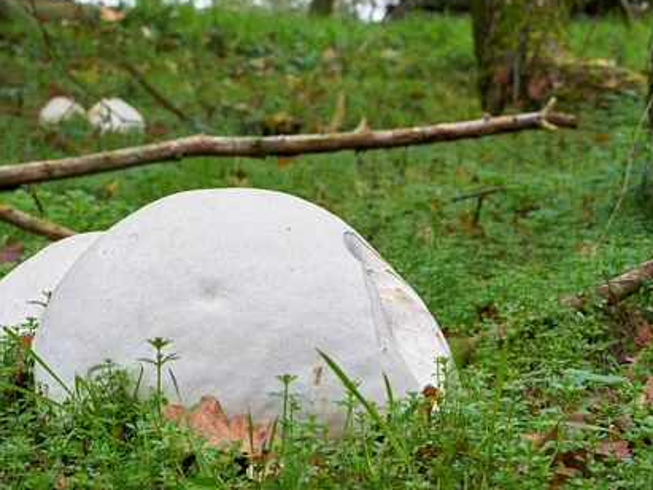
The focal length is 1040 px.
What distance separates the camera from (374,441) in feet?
7.33

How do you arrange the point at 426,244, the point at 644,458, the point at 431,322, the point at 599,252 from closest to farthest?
the point at 644,458
the point at 431,322
the point at 599,252
the point at 426,244

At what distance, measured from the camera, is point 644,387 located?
2726mm

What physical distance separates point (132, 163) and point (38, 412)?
3.19 m

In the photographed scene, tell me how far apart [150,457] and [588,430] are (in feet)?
3.16

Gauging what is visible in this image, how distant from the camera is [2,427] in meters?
2.58

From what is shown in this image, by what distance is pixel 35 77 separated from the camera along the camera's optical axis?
1113 centimetres

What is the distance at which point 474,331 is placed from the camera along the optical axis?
12.0 ft

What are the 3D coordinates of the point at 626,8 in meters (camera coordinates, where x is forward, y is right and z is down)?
(13.74, 3.97, -3.12)

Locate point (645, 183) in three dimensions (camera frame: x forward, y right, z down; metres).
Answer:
(5.52, 1.70, -0.33)

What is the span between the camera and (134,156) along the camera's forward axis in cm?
555

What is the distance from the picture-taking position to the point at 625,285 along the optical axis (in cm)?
364

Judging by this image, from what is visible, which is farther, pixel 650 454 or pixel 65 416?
pixel 65 416

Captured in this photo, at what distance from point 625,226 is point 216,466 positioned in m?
3.43

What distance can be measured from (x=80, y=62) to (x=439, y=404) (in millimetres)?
9905

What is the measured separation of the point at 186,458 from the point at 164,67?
994 centimetres

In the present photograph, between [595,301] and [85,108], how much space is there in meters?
7.28

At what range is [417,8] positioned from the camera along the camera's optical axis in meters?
17.9

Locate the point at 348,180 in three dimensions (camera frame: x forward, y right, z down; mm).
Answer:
(7250, 155, -447)

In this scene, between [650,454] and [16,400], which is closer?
[650,454]

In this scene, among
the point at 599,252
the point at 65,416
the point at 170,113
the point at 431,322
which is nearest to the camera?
the point at 65,416

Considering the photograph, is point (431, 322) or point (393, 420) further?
point (431, 322)

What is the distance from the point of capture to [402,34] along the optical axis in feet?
44.8
